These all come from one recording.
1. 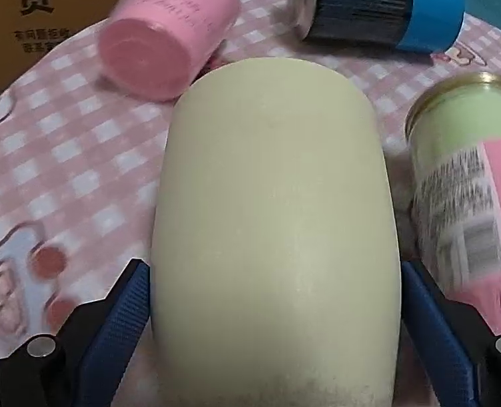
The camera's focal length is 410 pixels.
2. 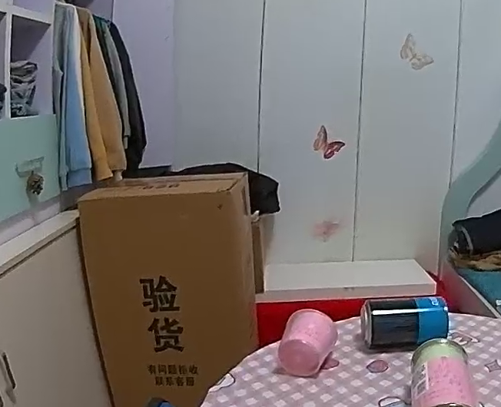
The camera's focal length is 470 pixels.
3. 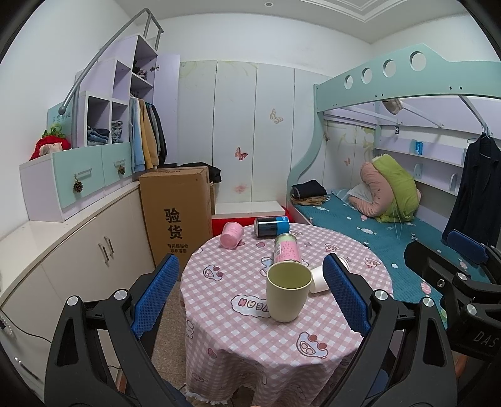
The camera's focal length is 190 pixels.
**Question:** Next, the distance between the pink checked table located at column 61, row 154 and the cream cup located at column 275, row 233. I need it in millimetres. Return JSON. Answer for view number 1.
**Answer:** {"value_mm": 141}

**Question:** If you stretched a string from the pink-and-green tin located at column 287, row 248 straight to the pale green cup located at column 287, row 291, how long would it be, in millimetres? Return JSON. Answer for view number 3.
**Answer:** {"value_mm": 187}

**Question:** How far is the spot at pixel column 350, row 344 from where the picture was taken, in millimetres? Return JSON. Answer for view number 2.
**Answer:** {"value_mm": 624}

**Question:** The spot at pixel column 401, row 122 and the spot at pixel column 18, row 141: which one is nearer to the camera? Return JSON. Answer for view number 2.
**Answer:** {"value": "spot at pixel column 18, row 141"}

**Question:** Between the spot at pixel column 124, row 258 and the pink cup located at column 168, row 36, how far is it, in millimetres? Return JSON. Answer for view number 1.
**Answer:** {"value_mm": 104}

